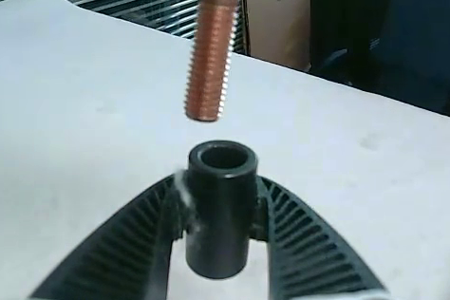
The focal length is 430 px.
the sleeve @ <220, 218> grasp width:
0.022 metres.
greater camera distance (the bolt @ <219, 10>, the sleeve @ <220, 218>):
The sleeve.
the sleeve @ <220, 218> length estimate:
0.042 metres.
